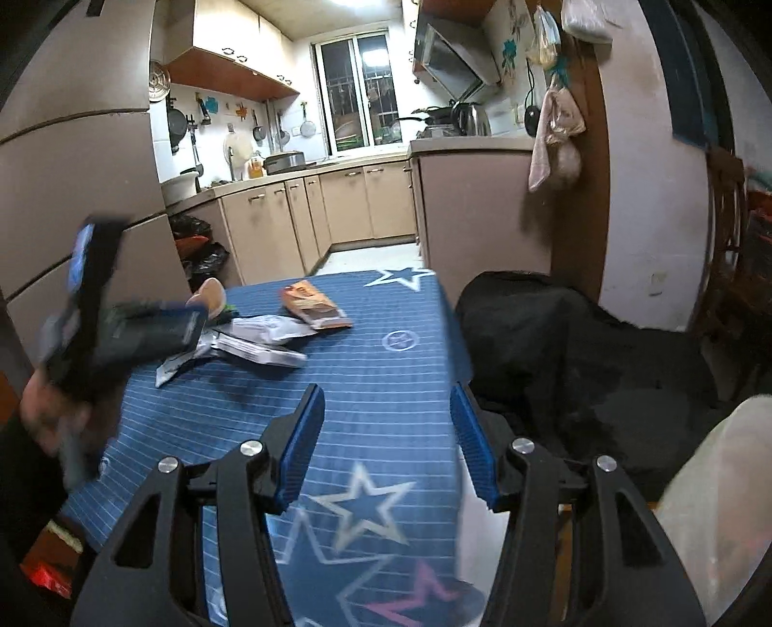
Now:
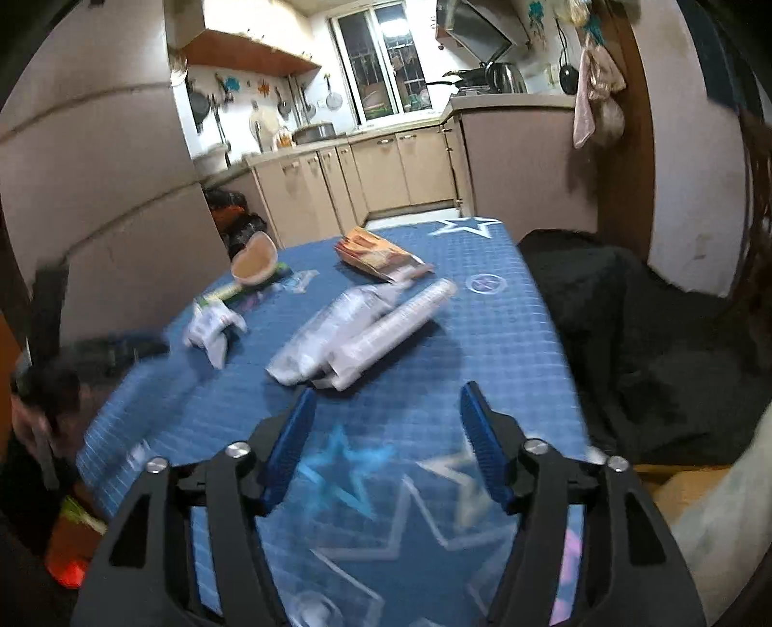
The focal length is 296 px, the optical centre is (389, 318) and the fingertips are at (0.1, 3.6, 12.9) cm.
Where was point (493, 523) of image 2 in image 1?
[361, 550]
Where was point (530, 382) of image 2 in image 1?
[415, 438]
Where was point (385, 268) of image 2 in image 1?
[315, 318]
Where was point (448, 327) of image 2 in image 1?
[354, 383]
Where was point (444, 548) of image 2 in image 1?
[322, 565]
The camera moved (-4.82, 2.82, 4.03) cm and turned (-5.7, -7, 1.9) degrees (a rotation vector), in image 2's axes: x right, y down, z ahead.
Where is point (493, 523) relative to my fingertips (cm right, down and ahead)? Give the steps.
Match in image 1: (361, 550)
Lens distortion: too large to triangulate
Depth by eye: about 11.9 cm
Right of the camera: about 5.4 cm
Down from the camera: about 10.7 cm
Offset = (right, down, depth) - fingertips = (5.4, 10.7, 11.9) - (0.1, 3.6, 12.9) = (5.3, 7.1, -1.0) cm
Between the fingers? no
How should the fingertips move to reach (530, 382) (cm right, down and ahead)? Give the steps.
Match in image 1: (415, 438)
Lens distortion: too large to triangulate
Depth by eye: about 18.8 cm
Right of the camera: about 10.0 cm
Down from the camera: about 4.5 cm
Offset = (right, down, depth) - fingertips = (10.0, 4.5, 18.8) - (0.1, 3.6, 12.9) = (9.9, 0.9, 5.9) cm
Between the fingers? no
